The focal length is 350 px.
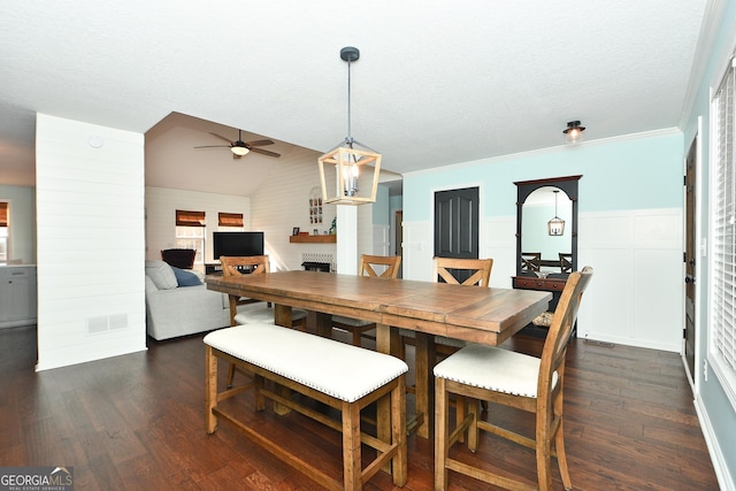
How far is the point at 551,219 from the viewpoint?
4441 mm

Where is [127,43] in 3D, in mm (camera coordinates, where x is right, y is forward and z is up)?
(-1401, 2061, 1177)

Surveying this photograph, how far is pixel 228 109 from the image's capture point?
311 centimetres

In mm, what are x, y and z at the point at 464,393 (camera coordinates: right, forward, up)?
(411, 1518, -635)

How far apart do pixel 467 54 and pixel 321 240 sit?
17.9 ft

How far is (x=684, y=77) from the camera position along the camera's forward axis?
252 cm

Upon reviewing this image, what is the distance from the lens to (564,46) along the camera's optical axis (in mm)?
2127

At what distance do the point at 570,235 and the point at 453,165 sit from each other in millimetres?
1852

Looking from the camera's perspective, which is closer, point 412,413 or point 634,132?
point 412,413

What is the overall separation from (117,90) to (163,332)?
8.25 feet

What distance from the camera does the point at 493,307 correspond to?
1.61 metres

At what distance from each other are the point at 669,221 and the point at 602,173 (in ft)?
2.72

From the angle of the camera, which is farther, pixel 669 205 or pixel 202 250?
pixel 202 250

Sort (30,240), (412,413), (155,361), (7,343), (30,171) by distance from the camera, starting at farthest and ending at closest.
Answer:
1. (30,240)
2. (30,171)
3. (7,343)
4. (155,361)
5. (412,413)

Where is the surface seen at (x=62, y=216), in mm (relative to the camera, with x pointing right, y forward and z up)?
(-2811, 3262, 265)

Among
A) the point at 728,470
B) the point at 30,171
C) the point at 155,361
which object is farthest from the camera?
the point at 30,171

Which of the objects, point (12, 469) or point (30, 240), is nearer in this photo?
point (12, 469)

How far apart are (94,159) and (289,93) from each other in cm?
214

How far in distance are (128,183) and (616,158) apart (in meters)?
5.27

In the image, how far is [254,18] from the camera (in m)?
1.87

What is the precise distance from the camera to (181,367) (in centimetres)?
315

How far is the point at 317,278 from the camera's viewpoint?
9.27 feet

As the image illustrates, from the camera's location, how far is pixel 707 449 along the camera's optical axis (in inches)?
74.8
